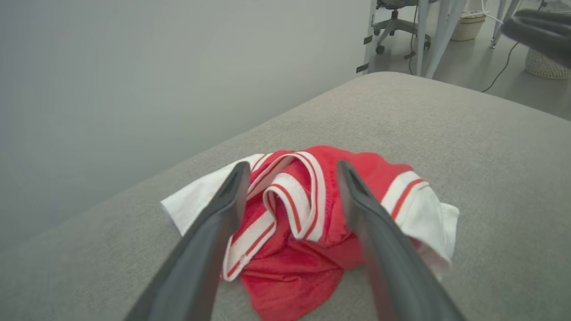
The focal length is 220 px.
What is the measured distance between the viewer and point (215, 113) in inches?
20.41

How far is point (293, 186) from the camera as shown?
0.516 ft

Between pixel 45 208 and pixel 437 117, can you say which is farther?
pixel 45 208

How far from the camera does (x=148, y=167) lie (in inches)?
19.37

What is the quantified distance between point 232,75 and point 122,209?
35.1 centimetres

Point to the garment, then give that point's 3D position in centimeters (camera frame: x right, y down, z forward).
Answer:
[290, 268], at (0.4, 8.9, 16.6)

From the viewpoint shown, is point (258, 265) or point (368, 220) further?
point (258, 265)

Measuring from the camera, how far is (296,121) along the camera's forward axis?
37.3cm

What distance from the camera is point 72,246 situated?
0.212 metres

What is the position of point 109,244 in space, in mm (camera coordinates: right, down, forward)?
(-175, 92, 211)

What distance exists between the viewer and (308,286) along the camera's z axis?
16.7 cm

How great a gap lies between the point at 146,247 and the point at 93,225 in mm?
81

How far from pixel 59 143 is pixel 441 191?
0.608 metres

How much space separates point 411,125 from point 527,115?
218 mm

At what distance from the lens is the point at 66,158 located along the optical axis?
1.294 ft

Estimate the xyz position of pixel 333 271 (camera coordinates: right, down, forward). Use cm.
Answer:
(4.0, 9.7, 17.5)

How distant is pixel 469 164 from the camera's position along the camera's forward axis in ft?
0.916

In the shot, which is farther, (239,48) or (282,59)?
(282,59)

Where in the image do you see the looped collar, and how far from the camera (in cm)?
[290, 196], 15.1 cm
